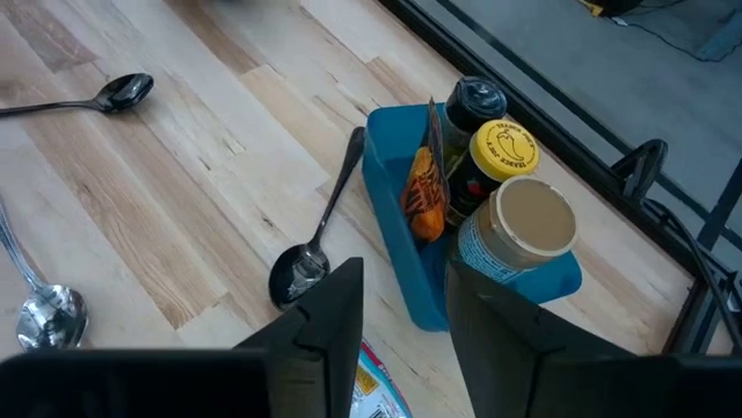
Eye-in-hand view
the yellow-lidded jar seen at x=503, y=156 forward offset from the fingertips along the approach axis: 16.5 centimeters
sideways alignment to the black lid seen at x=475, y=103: right 6.9 centimeters
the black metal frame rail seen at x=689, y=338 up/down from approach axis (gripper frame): down 17.3 centimeters
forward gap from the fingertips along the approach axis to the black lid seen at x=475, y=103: 20.4 centimeters
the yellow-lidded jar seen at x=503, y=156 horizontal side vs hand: right
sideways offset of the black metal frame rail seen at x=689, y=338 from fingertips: right 28.0 centimeters
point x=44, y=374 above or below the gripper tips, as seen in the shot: below
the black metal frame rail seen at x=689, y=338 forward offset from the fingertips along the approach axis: 18.5 centimeters
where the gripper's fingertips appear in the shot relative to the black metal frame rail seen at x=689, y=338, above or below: above
